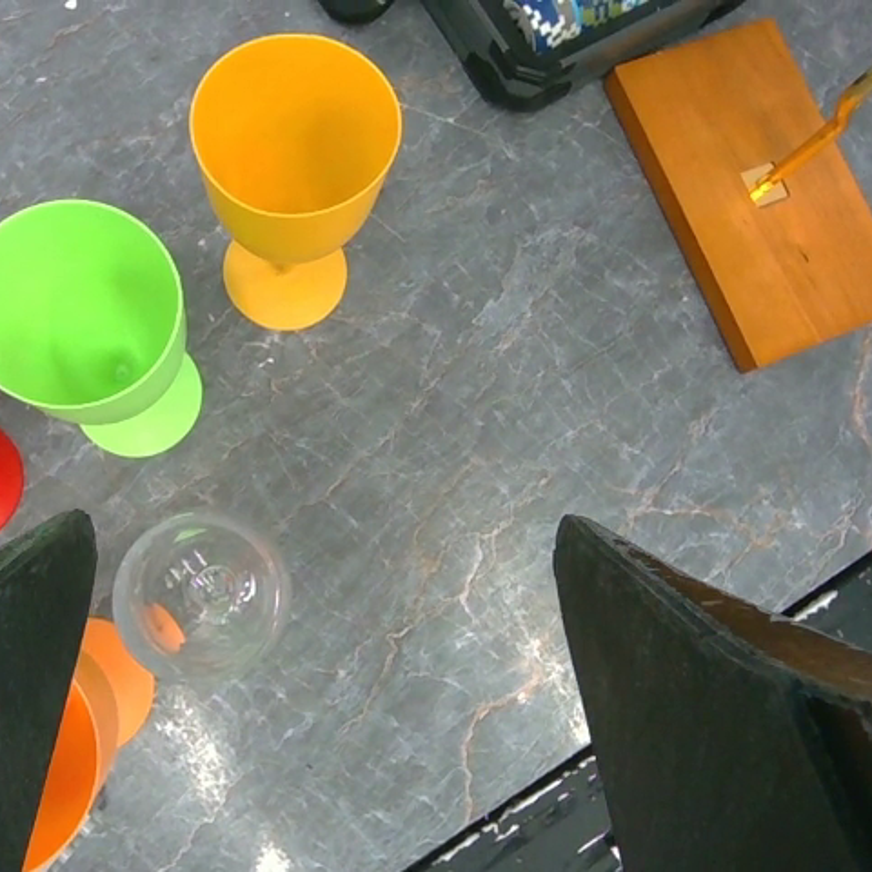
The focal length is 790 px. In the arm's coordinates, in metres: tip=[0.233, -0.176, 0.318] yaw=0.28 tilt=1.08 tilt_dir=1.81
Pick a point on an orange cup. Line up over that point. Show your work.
Orange cup: at (295, 108)
Going straight down, the gripper lands at: (295, 573)
Error right in the picture ≈ -0.003 m
Error up in the picture ≈ 0.208 m
Picture right, in the arm's axes = (cos(yaw), sin(yaw)) = (cos(0.28), sin(0.28)) = (0.961, 0.276)
Picture up, in the arm's axes = (-sin(yaw), cos(yaw)) = (-0.276, 0.961)
Move = error right × picture right + error up × picture up = -0.003 × (0.961, 0.276) + 0.208 × (-0.276, 0.961) = (-0.060, 0.199) m
New position = tip + move = (0.233, -0.176) + (-0.060, 0.199) = (0.173, 0.023) m
Length of the move = √((-0.060)² + 0.199²) = 0.208 m
Lined up already (within 0.02 m)? 0.208 ≥ 0.02, so no
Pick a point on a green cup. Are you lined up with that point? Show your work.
Green cup: at (71, 309)
Going straight down, the gripper lands at: (295, 573)
Error right in the picture ≈ -0.107 m
Error up in the picture ≈ 0.121 m
Picture right, in the arm's axes = (cos(yaw), sin(yaw)) = (cos(0.28), sin(0.28)) = (0.961, 0.276)
Picture up, in the arm's axes = (-sin(yaw), cos(yaw)) = (-0.276, 0.961)
Move = error right × picture right + error up × picture up = -0.107 × (0.961, 0.276) + 0.121 × (-0.276, 0.961) = (-0.136, 0.087) m
New position = tip + move = (0.233, -0.176) + (-0.136, 0.087) = (0.097, -0.089) m
Length of the move = √((-0.136)² + 0.087²) = 0.161 m
Lined up (within 0.02 m)? 0.161 ≥ 0.02, so no
